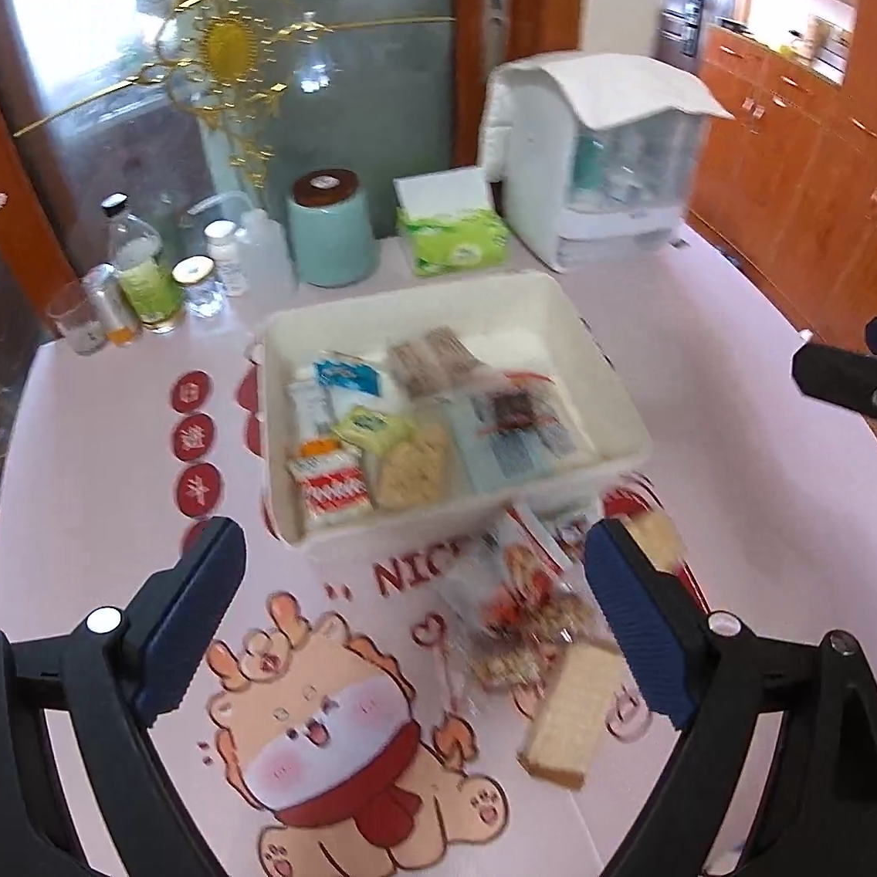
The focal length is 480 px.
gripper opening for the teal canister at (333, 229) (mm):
102
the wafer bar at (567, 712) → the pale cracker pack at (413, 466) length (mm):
250
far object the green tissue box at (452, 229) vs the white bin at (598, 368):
green tissue box
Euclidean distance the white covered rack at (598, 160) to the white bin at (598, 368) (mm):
281
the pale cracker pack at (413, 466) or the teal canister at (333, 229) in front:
pale cracker pack
